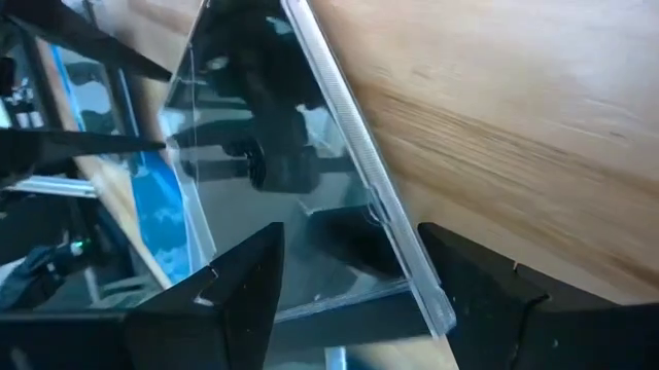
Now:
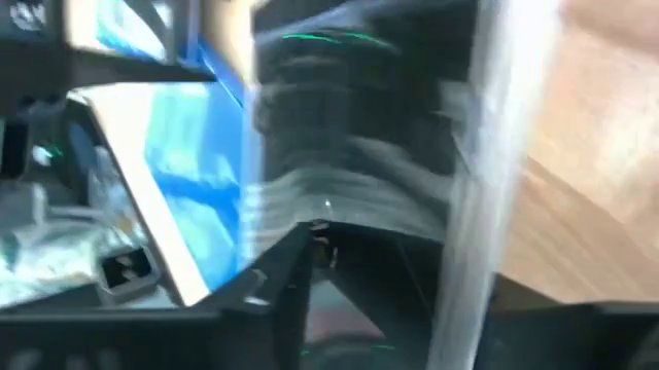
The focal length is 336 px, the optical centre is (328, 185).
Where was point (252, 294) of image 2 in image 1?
on the gripper
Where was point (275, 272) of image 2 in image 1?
on the gripper
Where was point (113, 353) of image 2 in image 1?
on the gripper
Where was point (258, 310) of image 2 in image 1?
on the gripper
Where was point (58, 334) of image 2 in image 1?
on the gripper
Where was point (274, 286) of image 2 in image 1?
on the gripper
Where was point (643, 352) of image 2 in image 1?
on the gripper
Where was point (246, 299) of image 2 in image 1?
on the gripper
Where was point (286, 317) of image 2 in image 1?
on the gripper
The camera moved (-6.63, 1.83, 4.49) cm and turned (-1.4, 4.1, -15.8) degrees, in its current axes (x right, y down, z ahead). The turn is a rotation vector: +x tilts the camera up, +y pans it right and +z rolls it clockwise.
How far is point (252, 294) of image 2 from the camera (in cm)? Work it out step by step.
In image 1: it moves with the camera, so can't triangulate
Depth by eye ≈ 6.2 cm
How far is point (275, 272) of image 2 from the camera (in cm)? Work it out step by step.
In image 1: it moves with the camera, so can't triangulate
Depth by eye ≈ 7.1 cm
